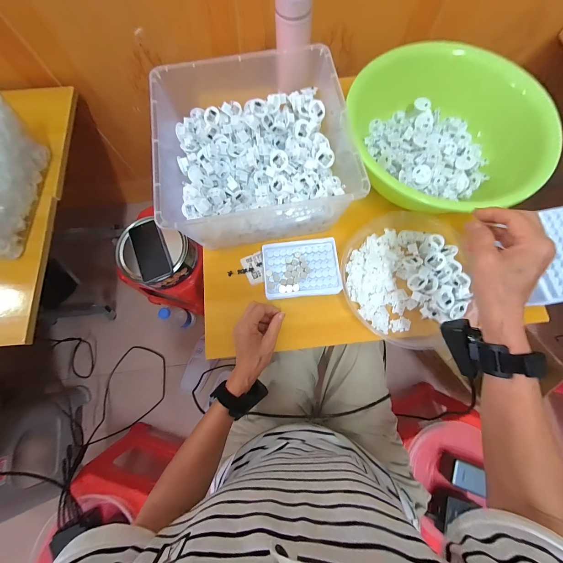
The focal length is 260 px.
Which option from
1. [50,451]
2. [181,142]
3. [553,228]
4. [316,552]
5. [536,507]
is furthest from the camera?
[50,451]

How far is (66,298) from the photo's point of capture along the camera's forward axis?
36.13 inches

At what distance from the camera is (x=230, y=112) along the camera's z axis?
0.470 meters

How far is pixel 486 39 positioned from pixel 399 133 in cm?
43.7

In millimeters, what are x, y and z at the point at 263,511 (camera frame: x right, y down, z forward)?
(-17, 215, 239)

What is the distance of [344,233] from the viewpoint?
52.1 cm

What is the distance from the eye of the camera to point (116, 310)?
96.7 cm

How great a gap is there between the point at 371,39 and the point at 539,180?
0.498 metres

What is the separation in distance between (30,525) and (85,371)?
394mm

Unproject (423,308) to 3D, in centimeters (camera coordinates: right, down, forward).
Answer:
(24.2, 4.6, 43.7)

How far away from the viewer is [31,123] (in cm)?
54.0

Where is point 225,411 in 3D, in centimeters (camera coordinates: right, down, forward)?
(-8.3, 19.2, 37.8)

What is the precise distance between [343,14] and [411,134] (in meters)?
0.324

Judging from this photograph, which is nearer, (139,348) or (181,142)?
(181,142)

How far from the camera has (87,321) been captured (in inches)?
35.89

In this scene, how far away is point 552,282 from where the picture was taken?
0.350 m

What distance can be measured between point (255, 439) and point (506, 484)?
1.081ft

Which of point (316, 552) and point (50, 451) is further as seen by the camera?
point (50, 451)

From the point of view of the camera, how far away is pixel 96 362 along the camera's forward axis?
0.920 metres

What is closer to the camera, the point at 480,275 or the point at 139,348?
the point at 480,275

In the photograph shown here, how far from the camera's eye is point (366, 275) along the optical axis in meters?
0.454

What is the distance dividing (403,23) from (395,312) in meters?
0.653

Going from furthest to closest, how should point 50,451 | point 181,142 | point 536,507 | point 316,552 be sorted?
point 50,451 → point 181,142 → point 536,507 → point 316,552
